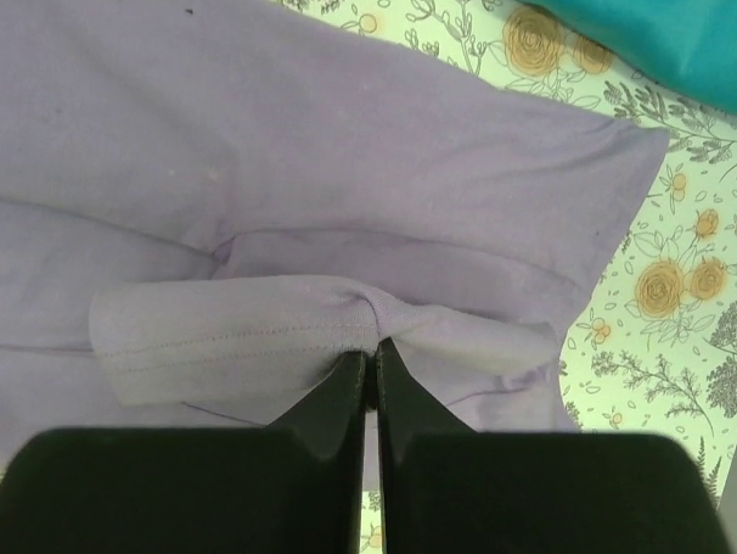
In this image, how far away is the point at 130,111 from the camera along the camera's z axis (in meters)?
0.226

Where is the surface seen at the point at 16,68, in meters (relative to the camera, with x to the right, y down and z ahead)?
(-0.156, -0.092, 0.213)

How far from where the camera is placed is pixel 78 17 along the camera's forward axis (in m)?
0.216

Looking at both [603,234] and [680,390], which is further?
[680,390]

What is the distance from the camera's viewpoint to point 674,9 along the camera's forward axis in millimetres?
247

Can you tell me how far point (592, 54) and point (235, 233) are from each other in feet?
0.758

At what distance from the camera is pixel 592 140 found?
288 mm

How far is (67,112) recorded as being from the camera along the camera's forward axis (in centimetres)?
22.0

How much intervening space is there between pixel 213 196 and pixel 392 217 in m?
0.094

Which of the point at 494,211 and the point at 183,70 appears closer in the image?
the point at 183,70

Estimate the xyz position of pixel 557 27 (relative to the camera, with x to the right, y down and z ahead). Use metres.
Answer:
(0.109, -0.143, 0.272)

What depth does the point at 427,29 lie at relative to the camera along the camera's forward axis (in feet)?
0.834

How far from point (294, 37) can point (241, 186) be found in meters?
0.079

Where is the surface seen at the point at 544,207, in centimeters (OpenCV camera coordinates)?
(10.6, -4.2, 28.7)

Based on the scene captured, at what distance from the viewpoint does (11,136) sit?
0.216 m

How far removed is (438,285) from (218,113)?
145mm

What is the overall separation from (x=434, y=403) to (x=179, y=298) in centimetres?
11.6

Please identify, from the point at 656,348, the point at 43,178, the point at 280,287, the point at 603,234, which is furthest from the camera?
the point at 656,348

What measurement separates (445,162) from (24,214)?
21.1cm

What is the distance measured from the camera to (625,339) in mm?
317

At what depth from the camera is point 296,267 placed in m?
0.250

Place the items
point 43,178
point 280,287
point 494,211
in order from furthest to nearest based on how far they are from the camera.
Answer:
point 494,211 → point 43,178 → point 280,287

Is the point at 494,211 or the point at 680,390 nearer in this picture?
the point at 494,211
